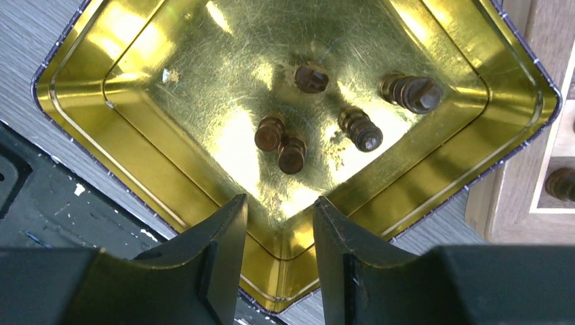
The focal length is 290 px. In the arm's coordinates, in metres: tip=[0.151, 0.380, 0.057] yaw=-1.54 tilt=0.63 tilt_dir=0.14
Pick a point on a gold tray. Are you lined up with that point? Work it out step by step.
Gold tray: pixel (161, 84)
Going straight down, the gripper lands at: (283, 178)
Gap right in the image: about -0.073 m
Gap up in the image: about 0.058 m
Image right, in the arm's axes = (cos(yaw), sin(yaw)) = (cos(-1.54), sin(-1.54)) = (0.031, -1.000)
Image up, in the arm's axes = (-sin(yaw), cos(yaw)) = (1.000, 0.031)
Move = gap right * image right + gap up * image up = -0.073 * (0.031, -1.000) + 0.058 * (1.000, 0.031) = (0.056, 0.075) m
Target = tip + move = (0.151, 0.380) + (0.056, 0.075) = (0.207, 0.455) m
Distance to move = sqrt(0.056^2 + 0.075^2) = 0.094 m
Lined up (within 0.02 m)? 0.094 >= 0.02, so no
